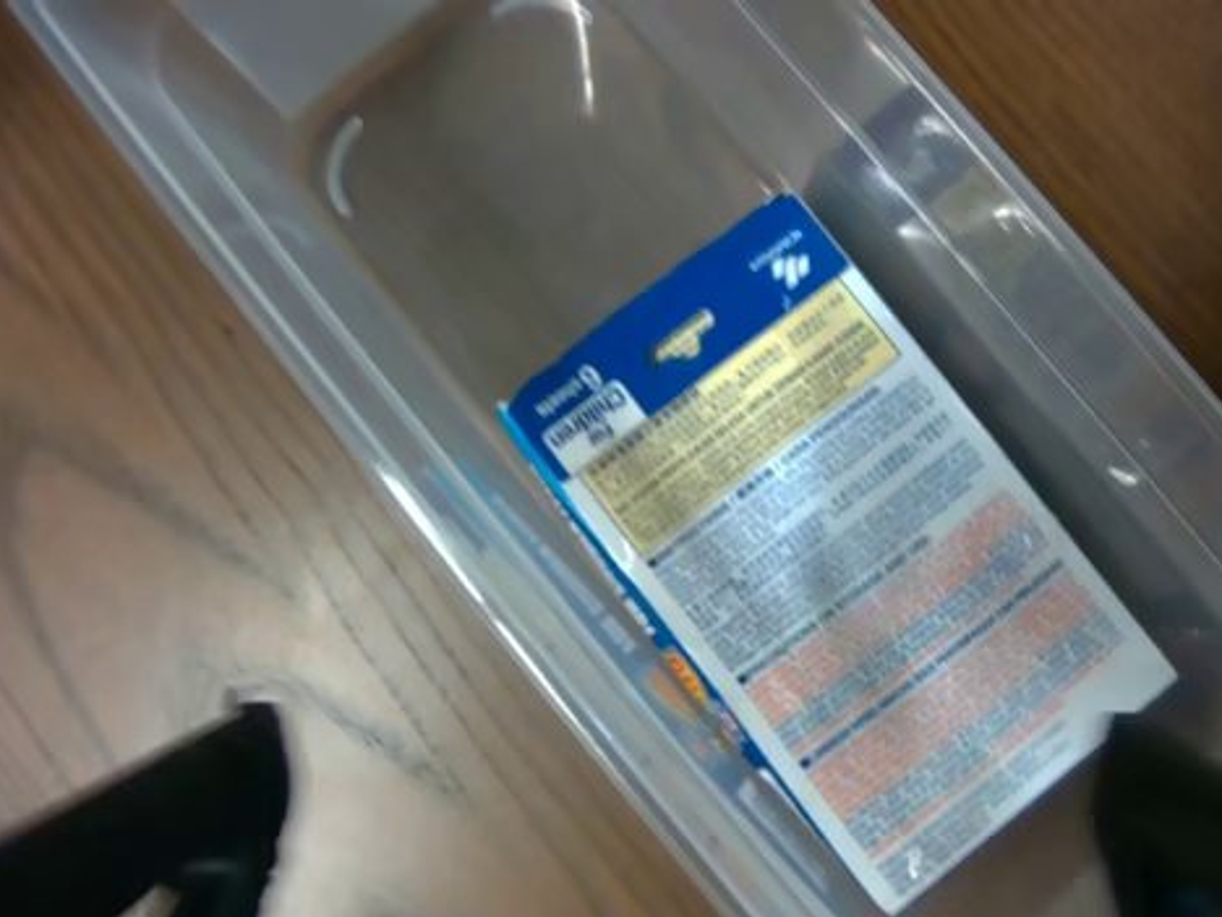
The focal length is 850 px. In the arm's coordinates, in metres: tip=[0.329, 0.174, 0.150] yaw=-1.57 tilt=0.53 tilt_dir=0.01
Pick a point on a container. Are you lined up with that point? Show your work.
Container: at (432, 168)
Spot straight below the gripper: (693, 645)
Offset right in the image ~ -0.083 m
Offset up in the image ~ 0.144 m
Image right, in the arm's axes = (cos(yaw), sin(yaw)) = (cos(-1.57), sin(-1.57)) = (0.001, -1.000)
Image up, in the arm's axes = (-sin(yaw), cos(yaw)) = (1.000, 0.001)
Move = offset right * image right + offset up * image up = -0.083 * (0.001, -1.000) + 0.144 * (1.000, 0.001) = (0.144, 0.083) m
New position = tip + move = (0.329, 0.174) + (0.144, 0.083) = (0.473, 0.257) m
Distance to move = sqrt(0.144**2 + 0.083**2) = 0.166 m
Lined up (within 0.02 m)? 0.166 >= 0.02, so no
